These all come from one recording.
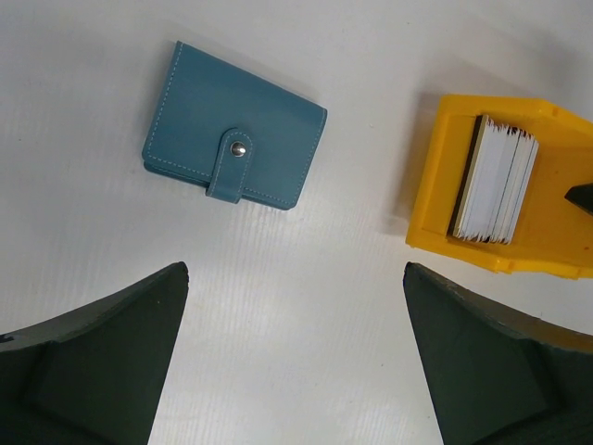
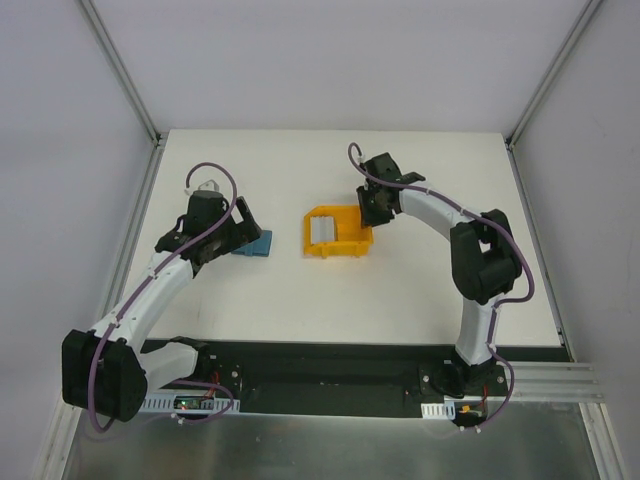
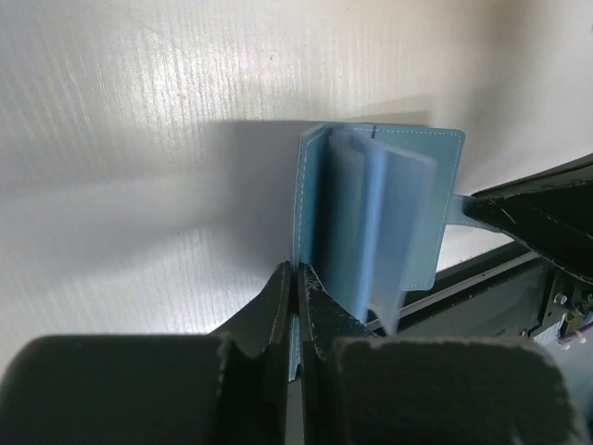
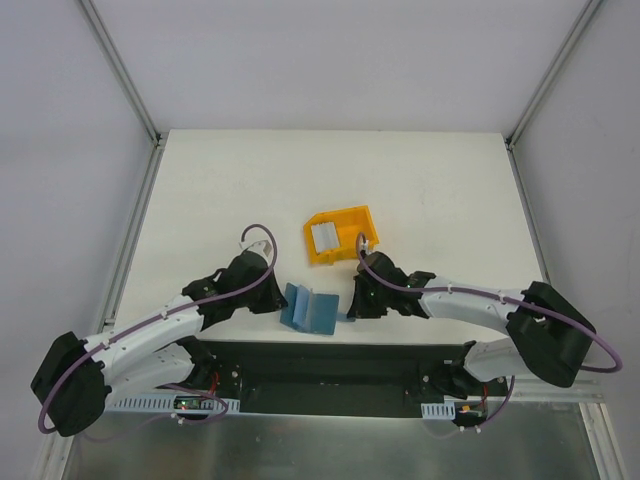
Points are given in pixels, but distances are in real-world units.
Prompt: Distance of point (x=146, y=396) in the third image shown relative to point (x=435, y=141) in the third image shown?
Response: The Euclidean distance from point (x=435, y=141) in the third image shown to point (x=146, y=396) in the third image shown measures 0.194 meters.

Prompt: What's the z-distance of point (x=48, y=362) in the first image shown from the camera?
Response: The z-distance from the camera to point (x=48, y=362) in the first image shown is 0.068 meters.

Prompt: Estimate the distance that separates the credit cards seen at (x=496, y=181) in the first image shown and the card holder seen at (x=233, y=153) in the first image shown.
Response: Taking depth into account, the credit cards seen at (x=496, y=181) in the first image shown and the card holder seen at (x=233, y=153) in the first image shown are 0.195 meters apart.

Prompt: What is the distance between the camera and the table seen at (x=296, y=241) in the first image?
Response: The distance between the lens and the table seen at (x=296, y=241) in the first image is 0.278 meters.

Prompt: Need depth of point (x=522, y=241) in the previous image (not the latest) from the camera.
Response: The z-distance from the camera to point (x=522, y=241) in the previous image (not the latest) is 0.225 meters.

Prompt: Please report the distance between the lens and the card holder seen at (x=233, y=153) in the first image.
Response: The distance between the lens and the card holder seen at (x=233, y=153) in the first image is 0.225 meters.

